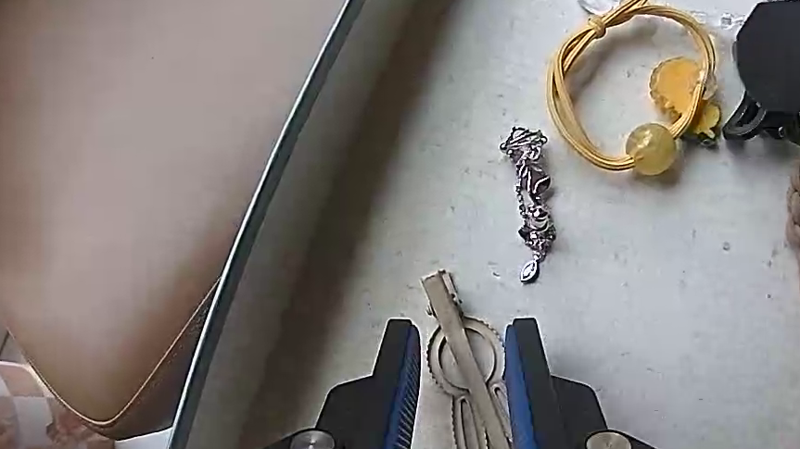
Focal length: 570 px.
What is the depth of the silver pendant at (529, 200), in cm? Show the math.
True span ≈ 4.0 cm
Edges: (522, 127), (537, 279)
Apparent span = √((537 - 522)² + (279 - 127)²) = 153 px
Distance from the camera = focal length × true span / apparent span = 570 × 4.0 / 153 = 14.9 cm
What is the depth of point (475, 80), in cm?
16.2
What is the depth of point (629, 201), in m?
0.149
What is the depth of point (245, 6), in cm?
32.4
